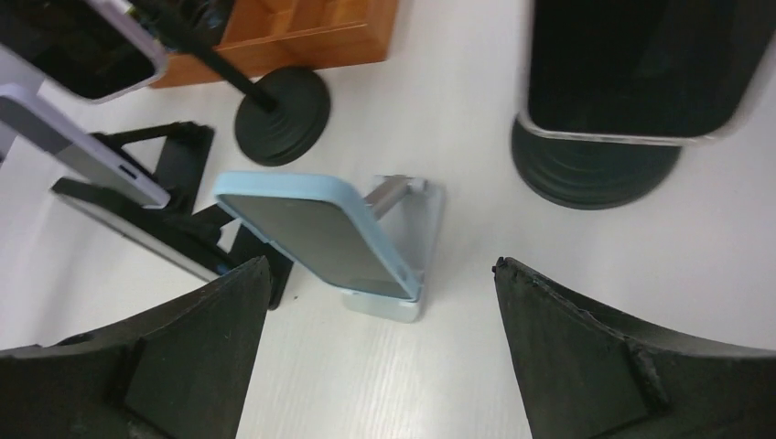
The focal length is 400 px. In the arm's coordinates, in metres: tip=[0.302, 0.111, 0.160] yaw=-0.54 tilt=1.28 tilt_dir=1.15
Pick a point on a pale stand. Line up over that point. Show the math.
Pale stand: at (416, 219)
Spot straight below the gripper: (463, 316)
Gap right in the picture ≈ -0.029 m
Gap up in the picture ≈ 0.074 m
Picture right, in the arm's axes = (cos(yaw), sin(yaw)) = (cos(-0.54), sin(-0.54)) = (0.858, -0.514)
Picture up, in the arm's axes = (-sin(yaw), cos(yaw)) = (0.514, 0.858)
Move = gap right × picture right + gap up × picture up = -0.029 × (0.858, -0.514) + 0.074 × (0.514, 0.858) = (0.013, 0.078) m
Goal = tip + move = (0.302, 0.111) + (0.013, 0.078) = (0.315, 0.189) m
Length of the move = √(0.013² + 0.078²) = 0.079 m
Already lined up (within 0.02 m)? 0.079 ≥ 0.02, so no
